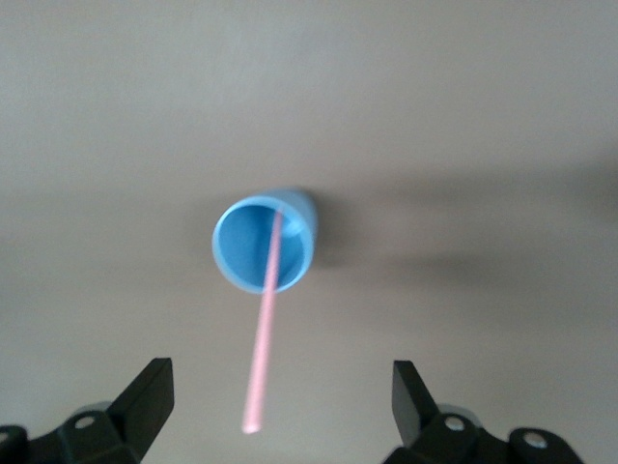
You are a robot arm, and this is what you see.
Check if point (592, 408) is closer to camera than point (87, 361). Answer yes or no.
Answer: yes
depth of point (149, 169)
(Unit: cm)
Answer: 39.9
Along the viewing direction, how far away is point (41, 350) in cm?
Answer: 50.0
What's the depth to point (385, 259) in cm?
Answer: 39.4
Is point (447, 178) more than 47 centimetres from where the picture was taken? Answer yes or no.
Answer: no
